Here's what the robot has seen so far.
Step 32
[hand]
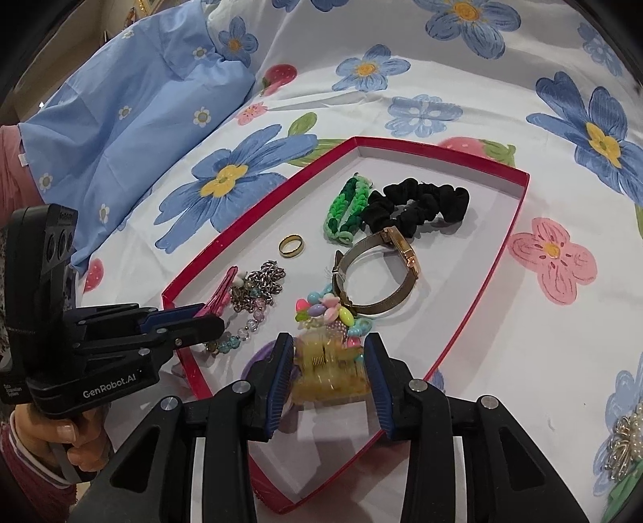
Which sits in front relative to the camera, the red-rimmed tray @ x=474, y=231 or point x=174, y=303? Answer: The nearer one is the red-rimmed tray @ x=474, y=231.
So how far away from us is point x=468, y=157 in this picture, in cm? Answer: Its depth is about 18.6 cm.
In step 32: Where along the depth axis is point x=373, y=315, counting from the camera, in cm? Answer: 15.1 cm.
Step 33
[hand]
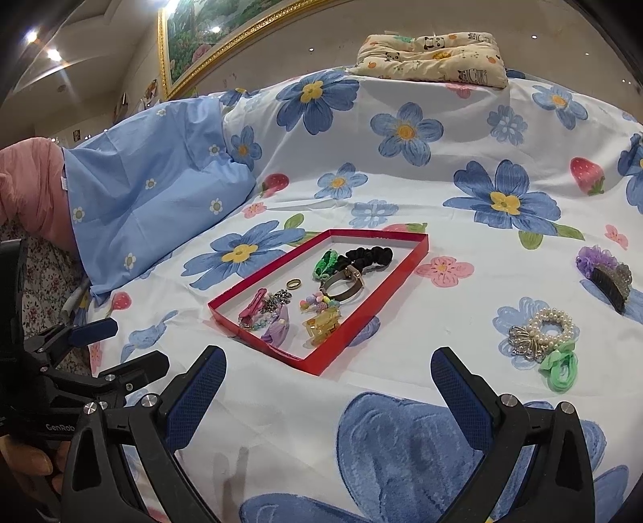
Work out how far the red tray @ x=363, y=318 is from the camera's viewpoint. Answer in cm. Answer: Its depth is about 25.1 cm.
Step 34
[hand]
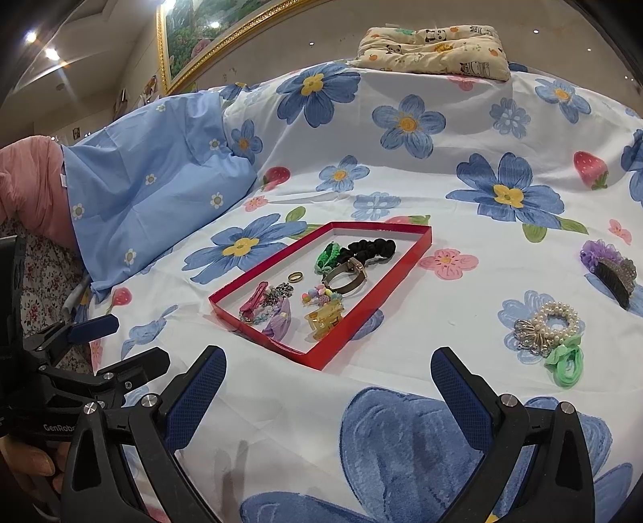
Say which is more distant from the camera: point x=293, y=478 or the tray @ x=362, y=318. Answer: The tray @ x=362, y=318 sits farther back.
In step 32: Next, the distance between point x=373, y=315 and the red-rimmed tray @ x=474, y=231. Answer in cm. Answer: Roughly 10.4 cm in a straight line.
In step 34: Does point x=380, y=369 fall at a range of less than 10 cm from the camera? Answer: no
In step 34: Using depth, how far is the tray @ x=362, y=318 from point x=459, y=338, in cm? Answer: Roughly 9.8 cm.
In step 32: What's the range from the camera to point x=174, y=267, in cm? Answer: It's 24.1 cm away.
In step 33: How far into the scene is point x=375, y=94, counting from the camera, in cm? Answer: Looks like 50.4 cm.
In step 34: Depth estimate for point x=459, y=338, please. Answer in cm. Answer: Around 20.0 cm.
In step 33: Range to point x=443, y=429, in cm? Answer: Approximately 11.5 cm.
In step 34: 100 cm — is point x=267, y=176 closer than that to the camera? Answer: yes
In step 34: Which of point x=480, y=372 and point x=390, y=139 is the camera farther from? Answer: Point x=390, y=139 sits farther back.
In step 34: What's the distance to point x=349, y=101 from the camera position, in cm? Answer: 52.8 cm from the camera.
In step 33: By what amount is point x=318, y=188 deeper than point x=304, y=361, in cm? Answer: Point x=318, y=188 is 46.5 cm farther back.
